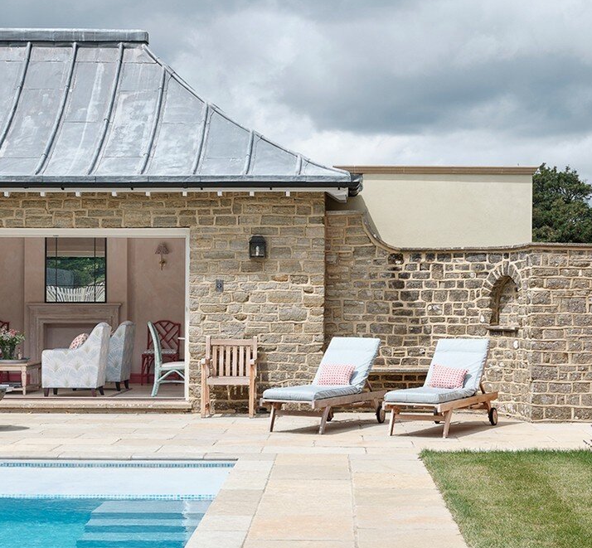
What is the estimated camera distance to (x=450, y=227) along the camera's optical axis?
16.9 m

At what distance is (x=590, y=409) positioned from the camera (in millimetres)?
12164

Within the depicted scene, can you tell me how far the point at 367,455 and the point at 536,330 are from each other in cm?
402

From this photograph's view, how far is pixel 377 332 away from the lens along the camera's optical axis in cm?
1295

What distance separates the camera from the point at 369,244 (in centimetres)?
1291

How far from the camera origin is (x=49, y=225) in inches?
484

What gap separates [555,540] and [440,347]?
238 inches

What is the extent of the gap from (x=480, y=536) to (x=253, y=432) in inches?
201

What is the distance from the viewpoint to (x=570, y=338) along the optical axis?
39.8ft

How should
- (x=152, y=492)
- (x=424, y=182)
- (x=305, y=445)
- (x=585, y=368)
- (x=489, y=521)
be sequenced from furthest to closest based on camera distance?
1. (x=424, y=182)
2. (x=585, y=368)
3. (x=305, y=445)
4. (x=152, y=492)
5. (x=489, y=521)

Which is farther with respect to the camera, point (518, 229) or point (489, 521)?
point (518, 229)

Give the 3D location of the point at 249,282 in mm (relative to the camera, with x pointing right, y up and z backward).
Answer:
(-578, -102, -12275)

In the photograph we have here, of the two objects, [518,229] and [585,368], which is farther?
[518,229]

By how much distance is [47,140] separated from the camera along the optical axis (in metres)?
12.6

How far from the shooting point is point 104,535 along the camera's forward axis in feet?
21.1

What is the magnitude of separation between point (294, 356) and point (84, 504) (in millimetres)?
5237

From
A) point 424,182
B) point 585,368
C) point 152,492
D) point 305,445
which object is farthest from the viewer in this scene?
point 424,182

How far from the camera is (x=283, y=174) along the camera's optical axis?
12.0m

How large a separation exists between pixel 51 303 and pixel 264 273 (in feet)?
20.4

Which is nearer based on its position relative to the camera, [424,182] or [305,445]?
[305,445]

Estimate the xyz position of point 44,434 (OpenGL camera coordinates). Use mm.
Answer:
(-2627, -1680, -10294)

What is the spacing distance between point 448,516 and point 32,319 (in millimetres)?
12319

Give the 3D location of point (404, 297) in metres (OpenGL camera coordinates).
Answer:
(1.39, -0.30, -12.95)
